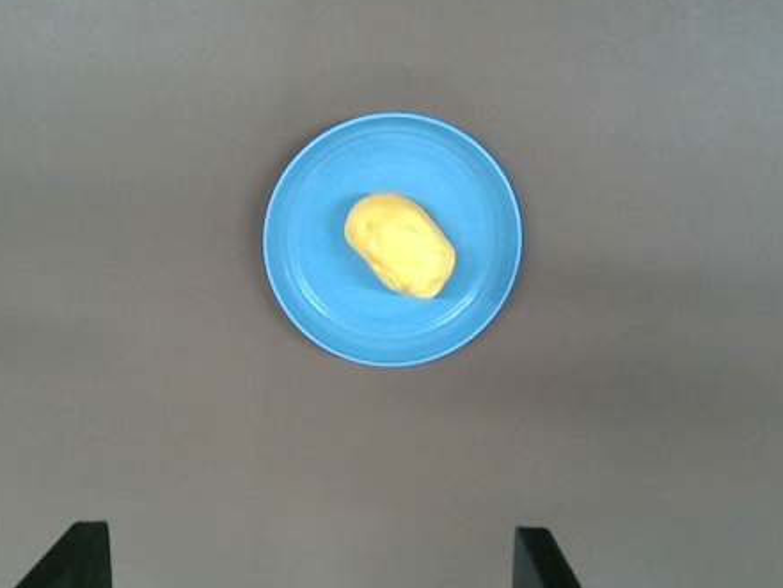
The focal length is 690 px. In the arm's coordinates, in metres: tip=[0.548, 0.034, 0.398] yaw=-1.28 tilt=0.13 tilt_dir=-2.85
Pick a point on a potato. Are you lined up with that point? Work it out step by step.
Potato: at (387, 228)
Where the gripper would land: (344, 245)
Offset right in the image ≈ 0.032 m
Offset up in the image ≈ 0.021 m
Image right, in the arm's axes = (cos(yaw), sin(yaw)) = (cos(-1.28), sin(-1.28)) = (0.287, -0.958)
Image up, in the arm's axes = (-sin(yaw), cos(yaw)) = (0.958, 0.287)
Move = offset right * image right + offset up * image up = 0.032 * (0.287, -0.958) + 0.021 * (0.958, 0.287) = (0.029, -0.025) m
New position = tip + move = (0.548, 0.034) + (0.029, -0.025) = (0.577, 0.009) m
Distance to move = sqrt(0.029^2 + (-0.025)^2) = 0.038 m
Lined up (within 0.02 m)? 0.038 >= 0.02, so no
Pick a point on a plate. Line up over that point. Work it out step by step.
Plate: at (419, 157)
Where the gripper would land: (344, 245)
Offset right in the image ≈ 0.059 m
Offset up in the image ≈ 0.068 m
Image right, in the arm's axes = (cos(yaw), sin(yaw)) = (cos(-1.28), sin(-1.28)) = (0.287, -0.958)
Image up, in the arm's axes = (-sin(yaw), cos(yaw)) = (0.958, 0.287)
Move = offset right * image right + offset up * image up = 0.059 * (0.287, -0.958) + 0.068 * (0.958, 0.287) = (0.082, -0.037) m
New position = tip + move = (0.548, 0.034) + (0.082, -0.037) = (0.630, -0.003) m
Distance to move = sqrt(0.082^2 + (-0.037)^2) = 0.090 m
Lined up to begin with (within 0.02 m)? 0.090 >= 0.02, so no
